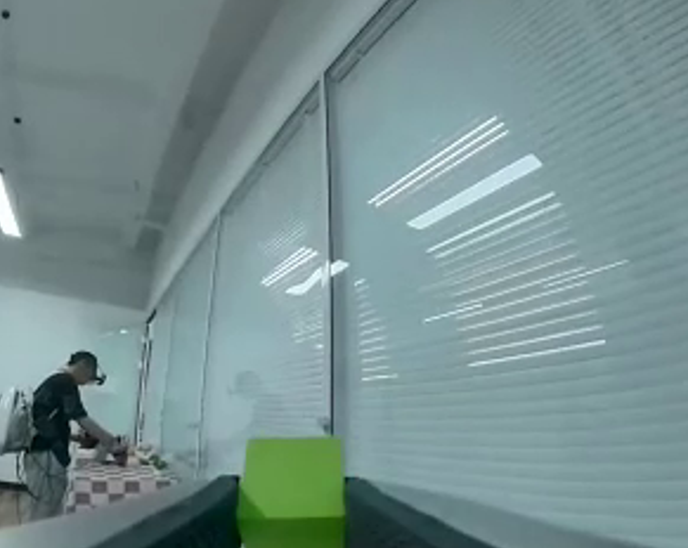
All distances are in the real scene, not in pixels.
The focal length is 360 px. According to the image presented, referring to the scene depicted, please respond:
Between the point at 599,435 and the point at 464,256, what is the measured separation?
0.367 m

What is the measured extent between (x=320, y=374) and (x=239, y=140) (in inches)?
64.71

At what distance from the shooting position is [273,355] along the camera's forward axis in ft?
3.780

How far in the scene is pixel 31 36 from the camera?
5.447 feet

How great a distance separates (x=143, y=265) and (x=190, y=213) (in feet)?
7.727

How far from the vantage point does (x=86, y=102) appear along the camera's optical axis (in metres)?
2.314

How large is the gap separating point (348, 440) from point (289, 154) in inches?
44.49

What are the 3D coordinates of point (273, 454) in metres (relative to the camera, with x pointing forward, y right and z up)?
(0.100, -0.021, -0.056)

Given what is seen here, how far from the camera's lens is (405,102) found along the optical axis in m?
0.891

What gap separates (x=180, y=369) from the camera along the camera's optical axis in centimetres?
222.8

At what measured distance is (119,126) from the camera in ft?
8.598

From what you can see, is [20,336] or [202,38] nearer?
[202,38]

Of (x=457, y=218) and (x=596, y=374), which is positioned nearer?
(x=596, y=374)

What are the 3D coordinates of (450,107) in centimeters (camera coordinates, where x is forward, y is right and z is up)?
(75.8, 24.0, 36.7)

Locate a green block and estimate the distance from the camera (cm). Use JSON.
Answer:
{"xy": [289, 499], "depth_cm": 9.1}

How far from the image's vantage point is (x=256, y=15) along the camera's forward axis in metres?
2.066

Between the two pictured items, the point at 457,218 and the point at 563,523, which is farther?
the point at 457,218

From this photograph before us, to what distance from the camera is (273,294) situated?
1.257 m
